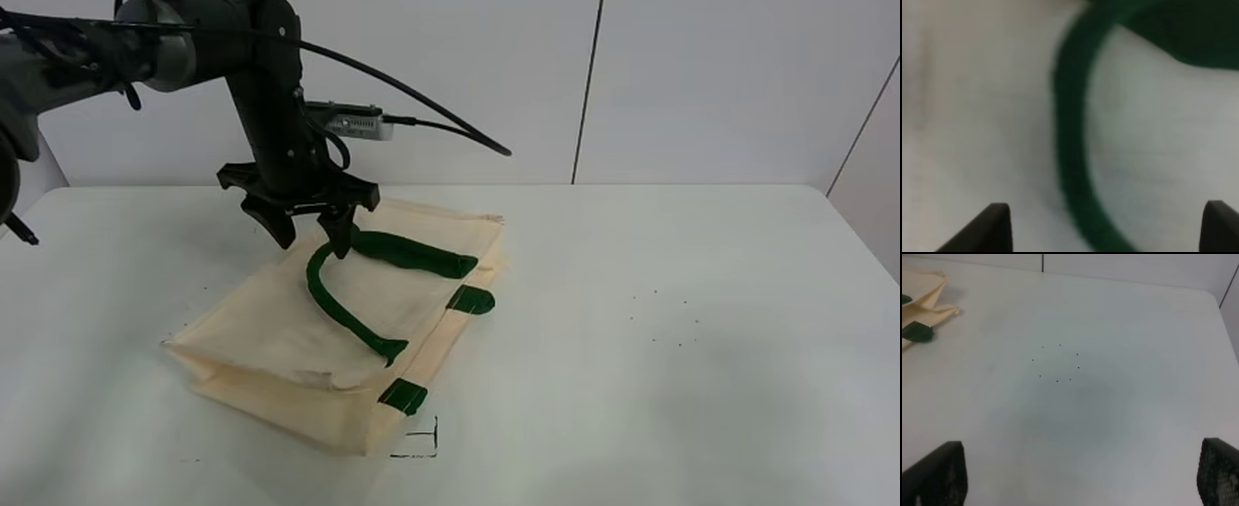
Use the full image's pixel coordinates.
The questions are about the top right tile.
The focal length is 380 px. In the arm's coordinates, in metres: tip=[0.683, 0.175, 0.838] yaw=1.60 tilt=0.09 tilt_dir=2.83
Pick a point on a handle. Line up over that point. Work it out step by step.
Handle: pixel (1073, 141)
Spot straight below the gripper: (1094, 130)
Offset right in the image ≈ -0.012 m
Offset up in the image ≈ -0.008 m
Image right, in the arm's axes = (cos(yaw), sin(yaw)) = (cos(1.60), sin(1.60)) = (-0.029, 1.000)
Image up, in the arm's axes = (-sin(yaw), cos(yaw)) = (-1.000, -0.029)
Move = offset right * image right + offset up * image up = -0.012 * (-0.029, 1.000) + (-0.008) * (-1.000, -0.029) = (0.008, -0.012) m
New position = tip + move = (0.683, 0.175) + (0.008, -0.012) = (0.691, 0.163) m
Length of the move = sqrt(0.008^2 + (-0.012)^2) = 0.014 m
Lined up to begin with (within 0.02 m)? 0.014 < 0.02, so yes
